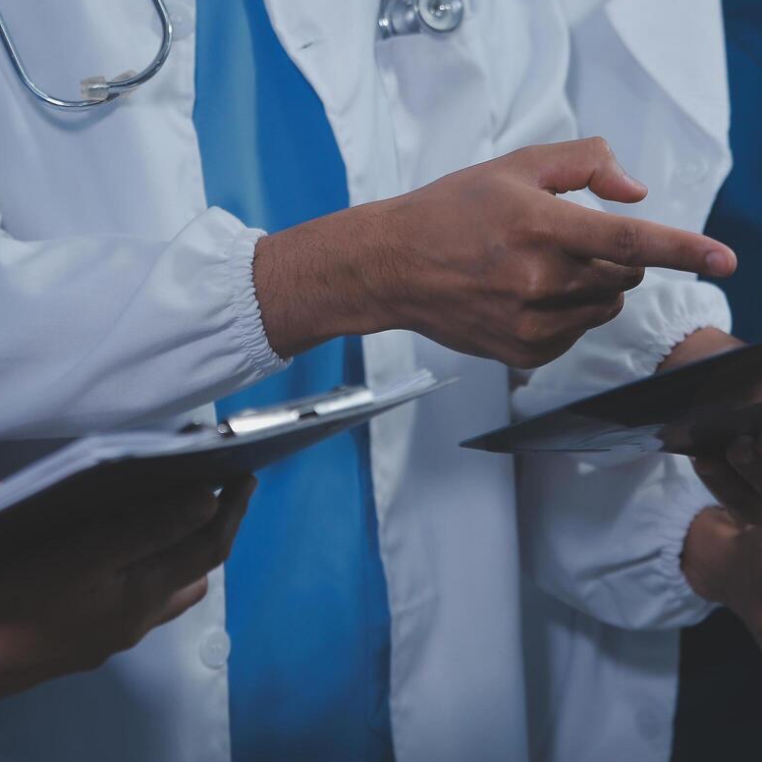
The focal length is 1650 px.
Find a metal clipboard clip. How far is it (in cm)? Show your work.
Location: (295, 411)
Endpoints: (216, 429), (371, 393)
Apparent span = √((371 − 216)² + (429 − 393)²) = 159 px
True span ≈ 7.5 cm
Distance = focal length × true span ÷ apparent span = 1650 × 7.5 ÷ 159 = 77.8 cm
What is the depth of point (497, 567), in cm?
114.8
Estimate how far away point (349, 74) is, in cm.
109.7
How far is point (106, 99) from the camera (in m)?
0.996
